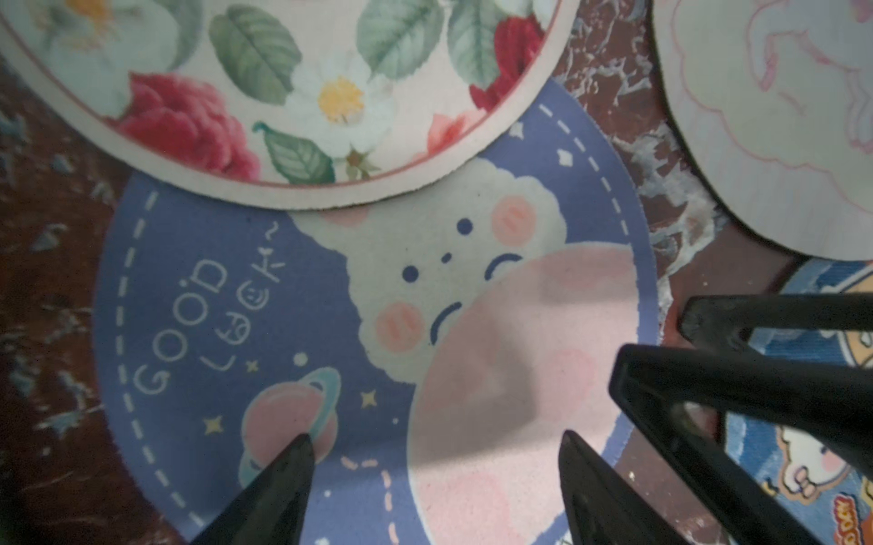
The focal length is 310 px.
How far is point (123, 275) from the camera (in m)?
0.086
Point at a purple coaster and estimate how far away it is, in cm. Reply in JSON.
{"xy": [283, 307], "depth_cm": 9.3}
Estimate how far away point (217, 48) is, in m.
0.084
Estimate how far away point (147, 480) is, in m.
0.091
